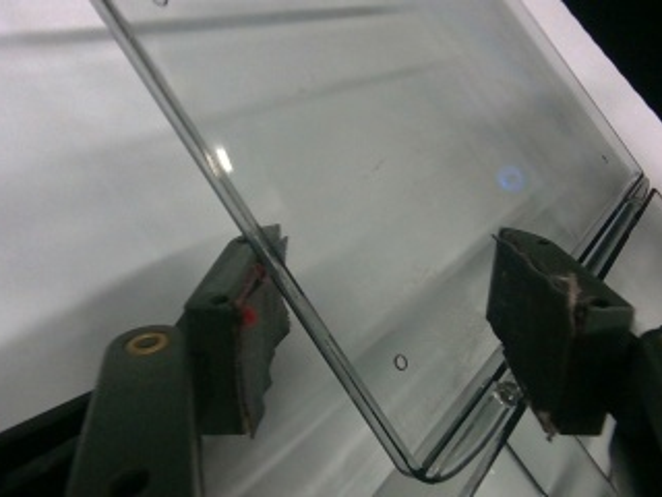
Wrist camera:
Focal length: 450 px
Q: Find the real distance, not the image one, between the spot at pixel column 7, row 230 and the spot at pixel column 356, row 361.
A: 0.094 m.
Q: Find the real distance, not the image one, between the spot at pixel column 520, row 315 and the spot at pixel column 344, row 218.
A: 0.081 m.
Q: Find the real distance, not the image one, between the spot at pixel column 141, row 112 and the spot at pixel column 385, row 274.
A: 0.091 m.
